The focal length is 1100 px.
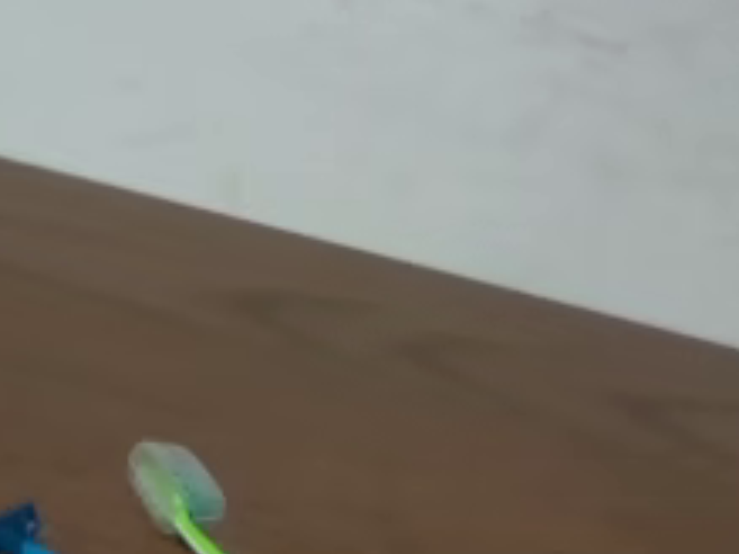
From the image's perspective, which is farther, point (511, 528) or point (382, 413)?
point (382, 413)

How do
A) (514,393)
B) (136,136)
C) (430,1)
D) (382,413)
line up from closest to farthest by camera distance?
(382,413)
(514,393)
(430,1)
(136,136)

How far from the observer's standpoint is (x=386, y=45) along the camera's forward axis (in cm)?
59.0

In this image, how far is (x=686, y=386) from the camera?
585mm

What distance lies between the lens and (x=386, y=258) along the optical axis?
0.634 m

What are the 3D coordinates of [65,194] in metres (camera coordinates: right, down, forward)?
(-0.166, -0.044, 0.599)

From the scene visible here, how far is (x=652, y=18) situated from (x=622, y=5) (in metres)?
0.017

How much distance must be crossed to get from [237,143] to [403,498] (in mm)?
261

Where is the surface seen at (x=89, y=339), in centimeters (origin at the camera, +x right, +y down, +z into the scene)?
(-12.2, 2.8, 47.3)

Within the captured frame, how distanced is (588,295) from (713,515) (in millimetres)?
189

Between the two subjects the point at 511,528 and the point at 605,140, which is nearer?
the point at 511,528

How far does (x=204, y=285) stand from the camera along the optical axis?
54.8cm

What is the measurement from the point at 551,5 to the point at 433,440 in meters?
0.240

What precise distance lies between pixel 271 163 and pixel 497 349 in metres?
0.164

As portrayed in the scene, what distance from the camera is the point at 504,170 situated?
2.012 feet

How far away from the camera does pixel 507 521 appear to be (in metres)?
0.433

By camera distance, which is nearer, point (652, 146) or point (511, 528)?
point (511, 528)

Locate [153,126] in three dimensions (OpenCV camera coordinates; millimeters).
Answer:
(-120, -82, 614)

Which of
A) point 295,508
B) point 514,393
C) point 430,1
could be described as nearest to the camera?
point 295,508

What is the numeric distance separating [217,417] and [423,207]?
0.730 ft

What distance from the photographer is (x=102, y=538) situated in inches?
14.21

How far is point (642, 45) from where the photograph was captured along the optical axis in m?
0.582

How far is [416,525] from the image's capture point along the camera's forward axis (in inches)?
16.34
